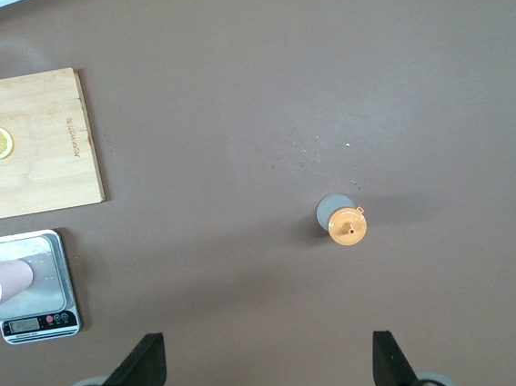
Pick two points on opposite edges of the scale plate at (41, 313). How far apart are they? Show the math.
Actual size: about 20.4 cm
Edges: (25, 233), (43, 339)
Size in pixels = sqrt((43 - 25)^2 + (339 - 233)^2) = 108 px
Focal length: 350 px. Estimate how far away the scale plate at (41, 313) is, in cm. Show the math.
Depth = focal length * actual size / size in pixels = 350 * 20.4 / 108 = 66.1 cm
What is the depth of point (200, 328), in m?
0.674
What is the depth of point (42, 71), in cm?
62.5
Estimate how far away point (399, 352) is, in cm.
13.2
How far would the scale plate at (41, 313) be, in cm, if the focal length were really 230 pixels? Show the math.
Depth = focal length * actual size / size in pixels = 230 * 20.4 / 108 = 43.4 cm
